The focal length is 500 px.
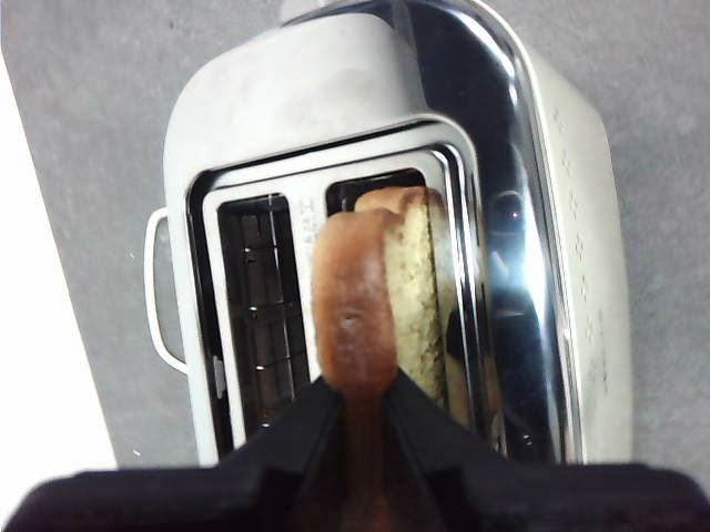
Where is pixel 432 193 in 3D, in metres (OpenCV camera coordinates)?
(0.020, -0.022, 0.149)

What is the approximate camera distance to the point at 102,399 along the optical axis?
0.594 m

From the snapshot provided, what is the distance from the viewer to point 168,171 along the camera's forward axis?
208 millimetres

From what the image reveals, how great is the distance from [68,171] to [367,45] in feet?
1.765

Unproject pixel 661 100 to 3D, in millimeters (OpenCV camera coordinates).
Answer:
(157, -88, 266)

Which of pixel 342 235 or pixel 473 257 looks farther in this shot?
pixel 473 257

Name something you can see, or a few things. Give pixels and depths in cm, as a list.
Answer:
- toaster [277,100]: 17.3 cm

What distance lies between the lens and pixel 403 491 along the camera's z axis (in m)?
0.093

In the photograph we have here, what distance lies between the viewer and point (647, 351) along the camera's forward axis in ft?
0.937

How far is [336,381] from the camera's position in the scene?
10.8 centimetres

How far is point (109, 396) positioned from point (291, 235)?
0.469 m

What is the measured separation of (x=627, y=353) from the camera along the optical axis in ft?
0.863

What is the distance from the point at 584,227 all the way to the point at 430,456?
0.122 m

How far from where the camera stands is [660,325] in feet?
0.920

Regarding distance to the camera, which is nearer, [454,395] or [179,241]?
[454,395]

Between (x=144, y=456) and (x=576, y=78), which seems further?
(x=144, y=456)

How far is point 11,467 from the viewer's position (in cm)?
50.6

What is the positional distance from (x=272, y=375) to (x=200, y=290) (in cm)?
4.9
